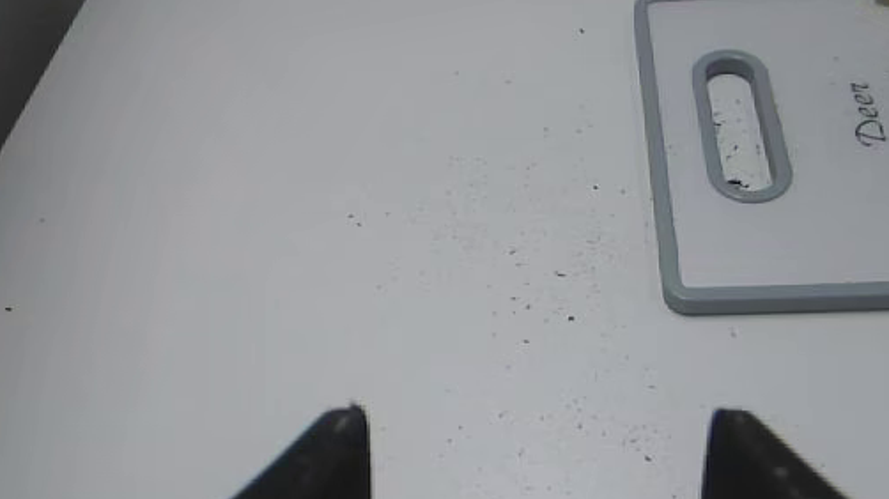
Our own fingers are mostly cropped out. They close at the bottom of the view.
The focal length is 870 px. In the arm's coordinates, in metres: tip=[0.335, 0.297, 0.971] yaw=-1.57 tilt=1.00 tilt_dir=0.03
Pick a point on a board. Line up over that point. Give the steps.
Board: pixel (834, 243)
Where the gripper would land: below the image
Error right in the image ≈ 0.131 m
Error up in the image ≈ 0.194 m
Image right, in the arm's axes = (cos(yaw), sin(yaw)) = (cos(-1.57), sin(-1.57)) = (0.001, -1.000)
Image up, in the arm's axes = (-sin(yaw), cos(yaw)) = (1.000, 0.001)
Move = error right × image right + error up × image up = 0.131 × (0.001, -1.000) + 0.194 × (1.000, 0.001) = (0.194, -0.131) m
Target = tip + move = (0.335, 0.297) + (0.194, -0.131) = (0.529, 0.166) m
Length of the move = √(0.194² + (-0.131)²) = 0.234 m
Already lined up (within 0.02 m)? 0.234 ≥ 0.02, so no
